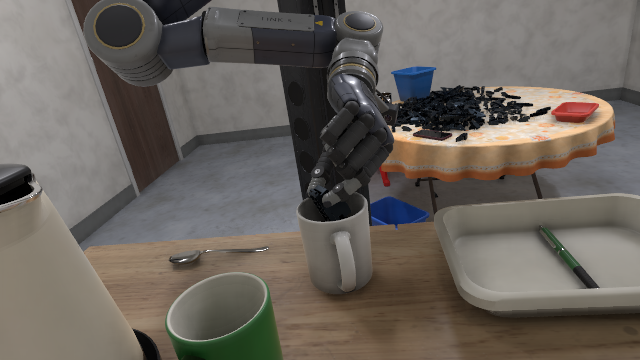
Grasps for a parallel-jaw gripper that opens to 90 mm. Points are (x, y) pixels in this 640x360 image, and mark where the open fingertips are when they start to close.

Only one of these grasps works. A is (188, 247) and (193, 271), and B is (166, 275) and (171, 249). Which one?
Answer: A

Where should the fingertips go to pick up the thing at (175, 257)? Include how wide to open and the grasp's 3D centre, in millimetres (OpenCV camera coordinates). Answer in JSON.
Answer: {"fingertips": [[187, 248], [189, 272]], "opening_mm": 66, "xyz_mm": [-185, 112, 531]}

